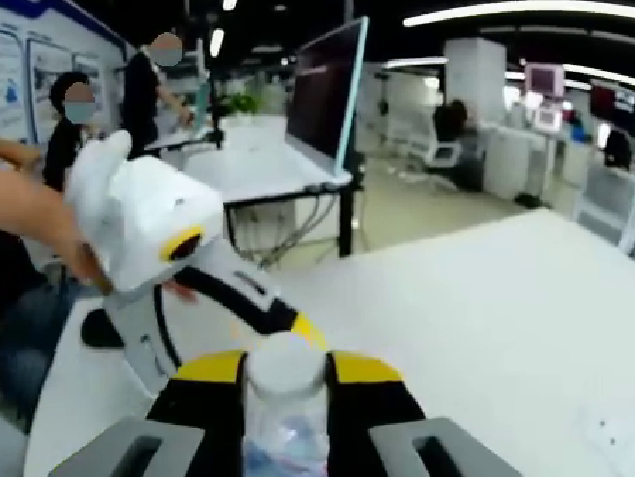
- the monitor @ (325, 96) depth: 46.7 centimeters
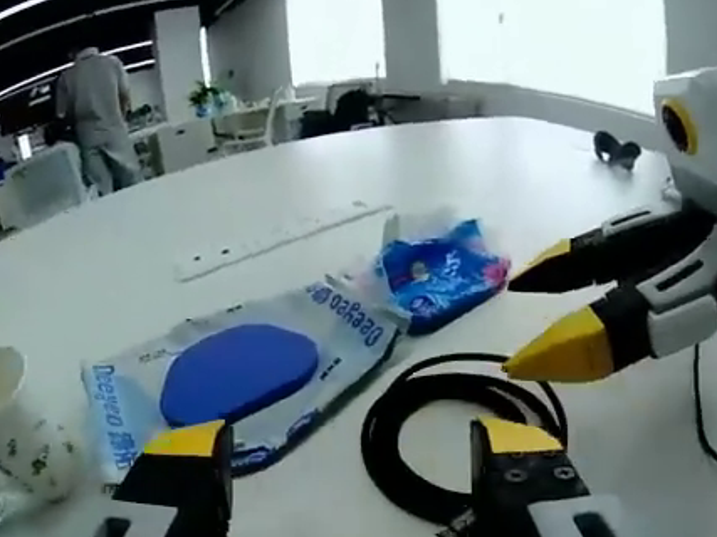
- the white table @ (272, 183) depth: 61.8 centimeters
